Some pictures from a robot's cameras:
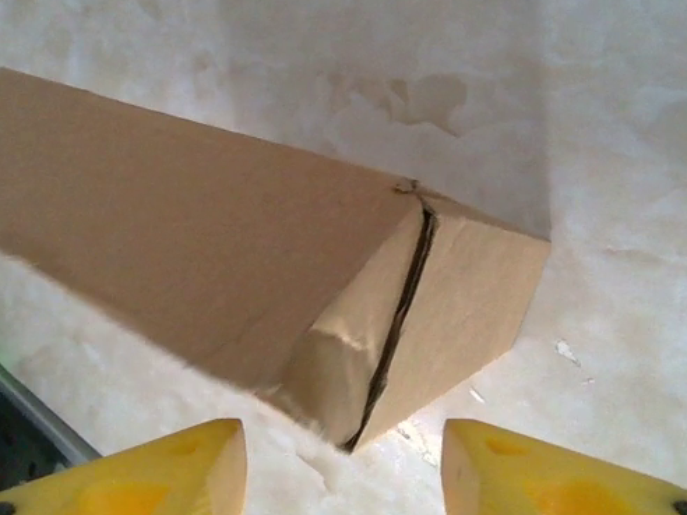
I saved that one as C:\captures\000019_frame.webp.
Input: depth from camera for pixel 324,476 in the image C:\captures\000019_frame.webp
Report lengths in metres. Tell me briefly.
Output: Approximately 0.285 meters.
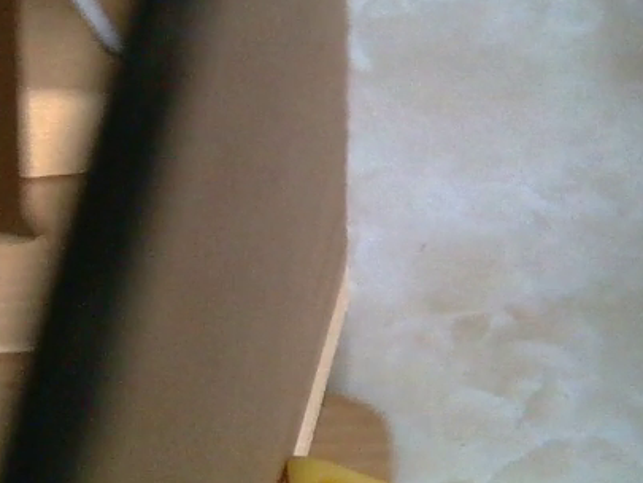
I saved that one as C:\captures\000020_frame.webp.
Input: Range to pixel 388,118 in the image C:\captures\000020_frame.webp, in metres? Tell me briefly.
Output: The camera is 0.178 meters from pixel 388,118 in the image C:\captures\000020_frame.webp.
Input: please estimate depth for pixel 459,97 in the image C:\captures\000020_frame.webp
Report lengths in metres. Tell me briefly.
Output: That's 0.179 meters.
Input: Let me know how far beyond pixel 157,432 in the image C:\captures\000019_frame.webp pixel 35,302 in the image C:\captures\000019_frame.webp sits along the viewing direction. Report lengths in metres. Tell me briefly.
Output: 0.059 meters farther.
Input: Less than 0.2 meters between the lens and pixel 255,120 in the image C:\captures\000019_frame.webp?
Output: No.
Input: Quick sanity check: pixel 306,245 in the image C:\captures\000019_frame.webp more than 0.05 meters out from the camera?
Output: Yes.
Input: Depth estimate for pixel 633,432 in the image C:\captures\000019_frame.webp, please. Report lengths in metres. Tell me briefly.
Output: About 0.218 meters from the camera.
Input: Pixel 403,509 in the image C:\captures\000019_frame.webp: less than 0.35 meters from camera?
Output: Yes.
